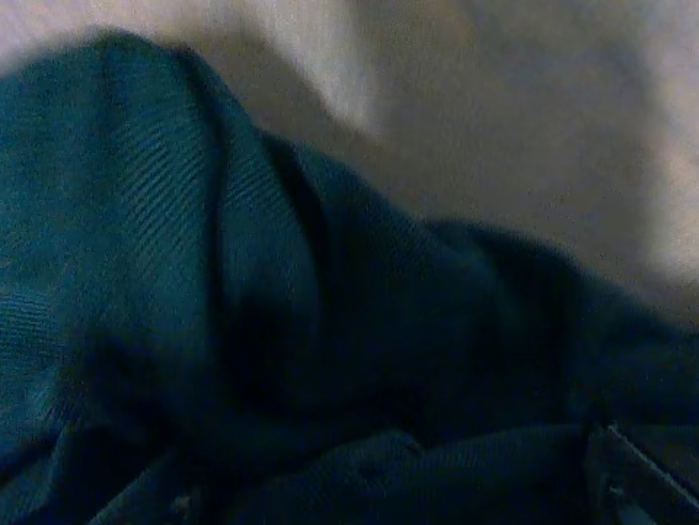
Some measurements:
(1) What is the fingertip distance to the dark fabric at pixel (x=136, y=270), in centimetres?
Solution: It's 5.8 centimetres.
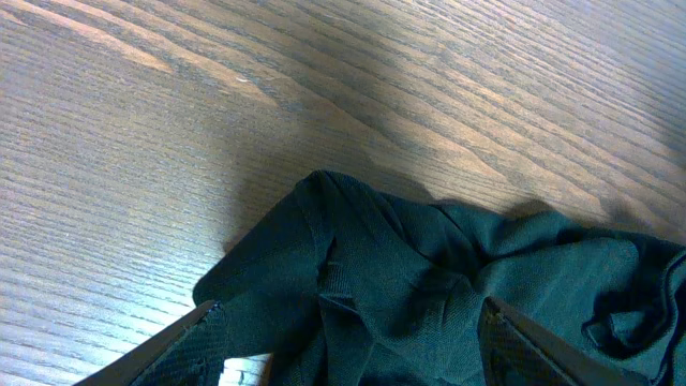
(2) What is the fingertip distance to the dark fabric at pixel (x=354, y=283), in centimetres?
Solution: It's 8.9 centimetres.
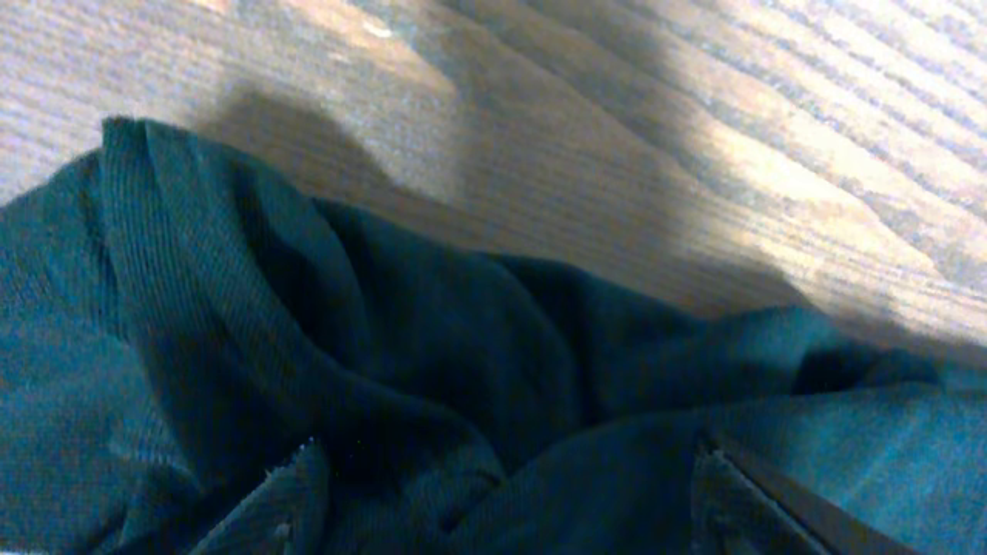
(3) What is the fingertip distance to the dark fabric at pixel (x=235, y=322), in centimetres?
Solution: It's 5.4 centimetres.
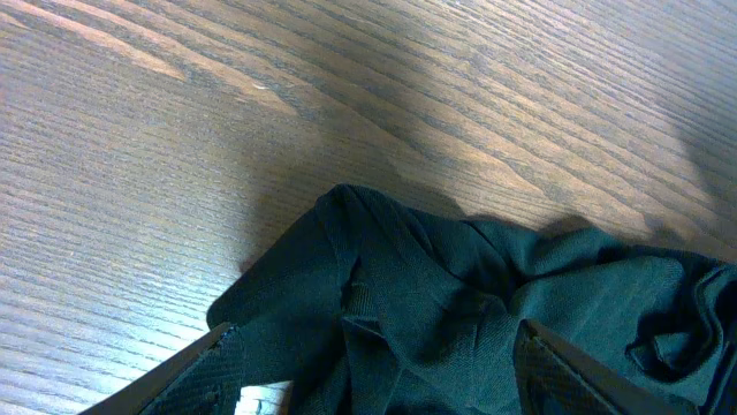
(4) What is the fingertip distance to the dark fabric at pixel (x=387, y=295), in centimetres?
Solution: It's 9.0 centimetres.
